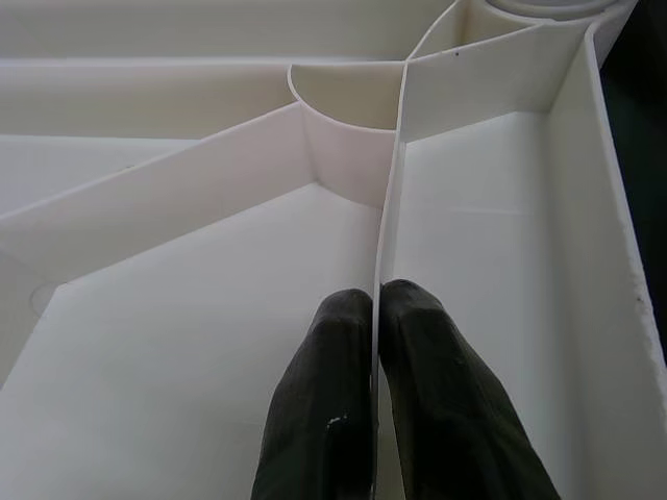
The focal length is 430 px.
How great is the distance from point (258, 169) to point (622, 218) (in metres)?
0.114

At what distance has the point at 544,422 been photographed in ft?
0.340

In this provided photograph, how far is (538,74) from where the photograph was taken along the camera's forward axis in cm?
14.5

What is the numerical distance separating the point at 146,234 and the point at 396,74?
11.2 centimetres

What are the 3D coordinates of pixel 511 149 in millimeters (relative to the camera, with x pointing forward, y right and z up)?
(150, 62, 37)

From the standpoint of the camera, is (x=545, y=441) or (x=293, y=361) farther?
(x=545, y=441)

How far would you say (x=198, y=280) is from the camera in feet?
0.518

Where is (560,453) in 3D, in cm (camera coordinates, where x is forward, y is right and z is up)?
(9.9, 5.2, -4.8)

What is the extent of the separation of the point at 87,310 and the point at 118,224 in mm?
38

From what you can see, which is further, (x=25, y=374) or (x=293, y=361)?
(x=25, y=374)

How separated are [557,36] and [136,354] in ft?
0.583

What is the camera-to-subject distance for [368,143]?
0.141m

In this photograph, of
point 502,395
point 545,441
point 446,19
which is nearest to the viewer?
point 502,395

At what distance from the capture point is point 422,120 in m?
0.156

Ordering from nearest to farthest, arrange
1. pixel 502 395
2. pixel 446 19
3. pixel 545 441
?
pixel 502 395, pixel 545 441, pixel 446 19

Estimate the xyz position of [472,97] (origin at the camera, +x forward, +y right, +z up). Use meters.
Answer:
(0.151, 0.048, 0.056)

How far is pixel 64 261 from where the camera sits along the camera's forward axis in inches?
6.56

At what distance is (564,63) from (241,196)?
12.2 cm

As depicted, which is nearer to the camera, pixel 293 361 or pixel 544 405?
pixel 293 361

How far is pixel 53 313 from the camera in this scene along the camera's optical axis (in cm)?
16.9

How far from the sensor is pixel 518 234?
5.22 inches

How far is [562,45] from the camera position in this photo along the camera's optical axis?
0.134 metres
